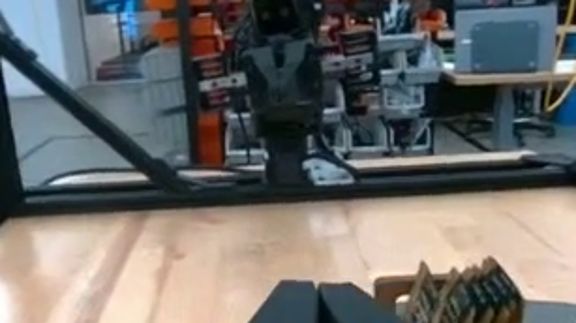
> Camera-to-surface at column 272, row 273 range? Reply in plain English.
Estimated at 55.2 centimeters.
> How far away from the viewer does the surface at column 276, row 0 sit? Reply in plain English.
It's roughly 58.7 centimeters from the lens.
> I'm checking: the surface at column 179, row 169 further than 40 centimeters from the camera? Reply YES or NO.
YES
> What depth does the camera see the surface at column 79, row 271 at? Reply in plain English.
Its depth is about 56.2 centimeters.
> please estimate depth for the surface at column 83, row 46
Reply in plain English.
The camera is 442.6 centimeters from the surface at column 83, row 46.
